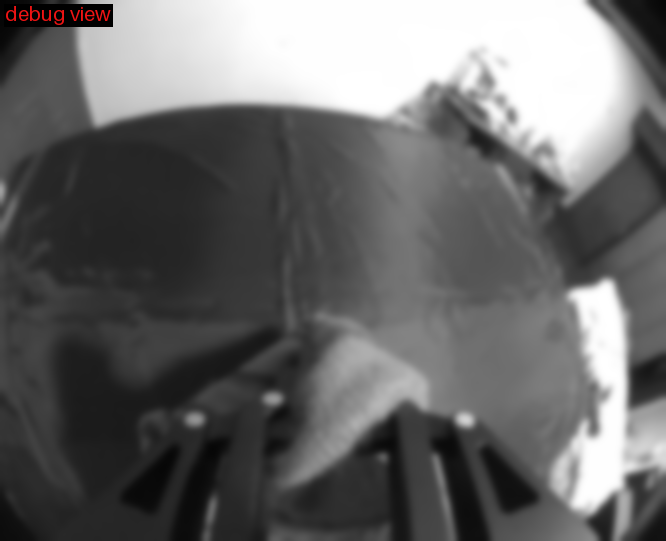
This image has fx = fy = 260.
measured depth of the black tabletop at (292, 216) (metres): 0.26
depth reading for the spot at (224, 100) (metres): 1.07
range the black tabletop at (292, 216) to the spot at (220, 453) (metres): 0.23
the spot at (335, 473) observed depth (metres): 0.07
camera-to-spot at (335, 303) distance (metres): 0.24
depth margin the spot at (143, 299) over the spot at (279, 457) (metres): 0.12
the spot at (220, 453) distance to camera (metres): 0.06
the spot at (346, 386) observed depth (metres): 0.08
